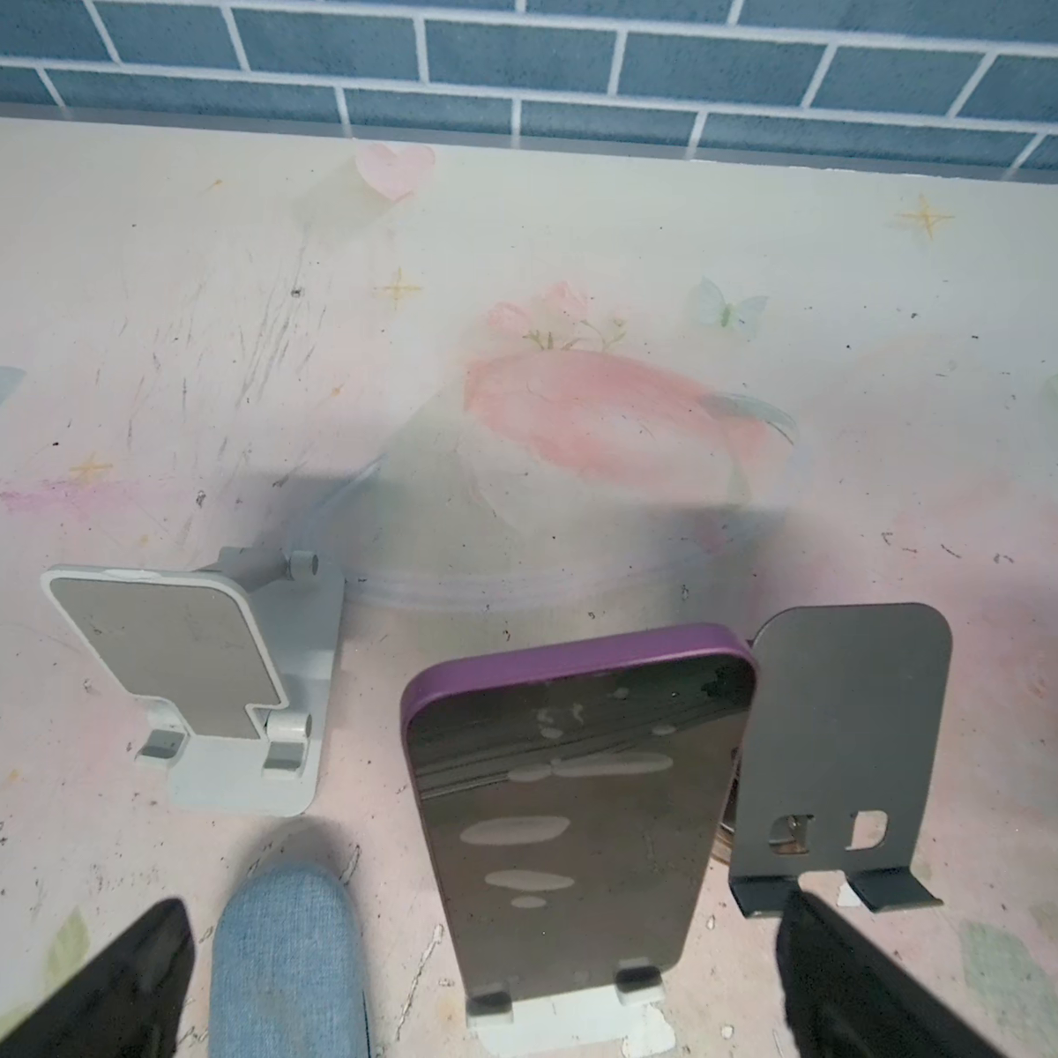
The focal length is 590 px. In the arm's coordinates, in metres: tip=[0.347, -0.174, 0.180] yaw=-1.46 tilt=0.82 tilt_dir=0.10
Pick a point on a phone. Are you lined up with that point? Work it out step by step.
Phone: pixel (571, 787)
Spot straight below the gripper: (471, 886)
Offset right in the picture ≈ 0.021 m
Offset up in the picture ≈ 0.020 m
Picture right, in the arm's axes = (cos(yaw), sin(yaw)) = (cos(-1.46), sin(-1.46)) = (0.111, -0.994)
Picture up, in the arm's axes = (-sin(yaw), cos(yaw)) = (0.994, 0.111)
Move = offset right × picture right + offset up × picture up = 0.021 × (0.111, -0.994) + 0.020 × (0.994, 0.111) = (0.022, -0.019) m
Goal = tip + move = (0.347, -0.174) + (0.022, -0.019) = (0.369, -0.193) m
Length of the move = √(0.022² + (-0.019)²) = 0.029 m
Lined up (within 0.02 m)? 0.029 ≥ 0.02, so no
